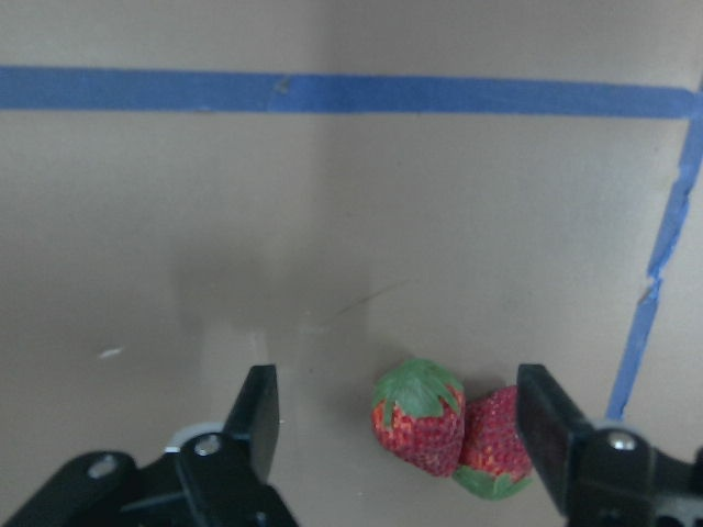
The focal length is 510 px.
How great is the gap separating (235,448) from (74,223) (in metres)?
0.07

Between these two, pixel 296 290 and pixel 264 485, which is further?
pixel 296 290

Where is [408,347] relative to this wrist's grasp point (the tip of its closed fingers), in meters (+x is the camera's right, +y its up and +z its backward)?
(0.005, 0.010, -0.015)

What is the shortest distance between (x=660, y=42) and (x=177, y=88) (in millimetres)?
141

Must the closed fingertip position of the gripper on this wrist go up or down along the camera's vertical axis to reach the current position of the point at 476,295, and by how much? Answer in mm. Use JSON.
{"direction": "up", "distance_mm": 27}

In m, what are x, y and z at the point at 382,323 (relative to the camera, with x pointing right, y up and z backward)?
(0.007, -0.020, -0.168)

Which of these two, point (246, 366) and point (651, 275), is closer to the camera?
point (246, 366)

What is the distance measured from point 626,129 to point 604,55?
0.083 ft

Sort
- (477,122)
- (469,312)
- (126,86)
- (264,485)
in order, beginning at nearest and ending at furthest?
(264,485), (126,86), (477,122), (469,312)

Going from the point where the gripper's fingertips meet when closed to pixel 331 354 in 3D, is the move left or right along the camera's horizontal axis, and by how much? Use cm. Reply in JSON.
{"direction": "left", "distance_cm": 2.1}

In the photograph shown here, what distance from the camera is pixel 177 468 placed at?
0.10 metres

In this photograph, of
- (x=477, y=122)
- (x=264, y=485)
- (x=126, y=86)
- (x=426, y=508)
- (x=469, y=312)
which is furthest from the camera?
(x=426, y=508)

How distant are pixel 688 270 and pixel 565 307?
53mm

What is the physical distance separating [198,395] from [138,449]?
0.03 metres

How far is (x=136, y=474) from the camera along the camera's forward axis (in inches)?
3.92

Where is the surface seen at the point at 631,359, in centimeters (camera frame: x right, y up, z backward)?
(10.8, -3.9, -20.4)

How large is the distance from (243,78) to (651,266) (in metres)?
0.16

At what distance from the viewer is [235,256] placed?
147 mm

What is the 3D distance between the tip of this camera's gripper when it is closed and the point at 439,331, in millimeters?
27

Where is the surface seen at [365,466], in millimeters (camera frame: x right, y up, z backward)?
(2, -76, -190)

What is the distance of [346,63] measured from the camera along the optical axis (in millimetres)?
134

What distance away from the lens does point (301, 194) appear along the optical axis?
14.5 cm

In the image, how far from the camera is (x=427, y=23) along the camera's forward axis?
13.6 cm

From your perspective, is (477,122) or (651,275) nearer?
(477,122)

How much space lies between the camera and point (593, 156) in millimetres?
164

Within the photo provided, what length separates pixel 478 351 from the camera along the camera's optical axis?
0.599ft

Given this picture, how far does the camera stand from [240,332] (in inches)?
6.14
